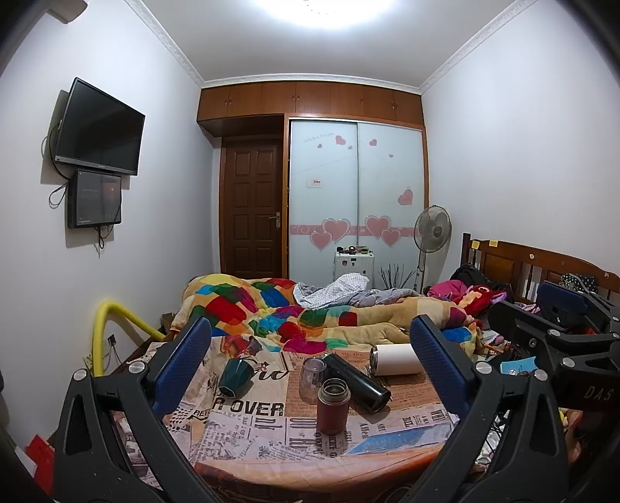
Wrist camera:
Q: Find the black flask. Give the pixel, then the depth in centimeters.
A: (357, 382), 45.8 centimetres
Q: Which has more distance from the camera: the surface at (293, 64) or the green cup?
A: The surface at (293, 64) is the farther one.
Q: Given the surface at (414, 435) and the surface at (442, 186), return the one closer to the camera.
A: The surface at (414, 435) is nearer the lens.
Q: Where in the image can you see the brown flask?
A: (333, 406)
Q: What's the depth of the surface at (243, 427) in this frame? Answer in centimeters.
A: The surface at (243, 427) sits about 37.7 centimetres away.
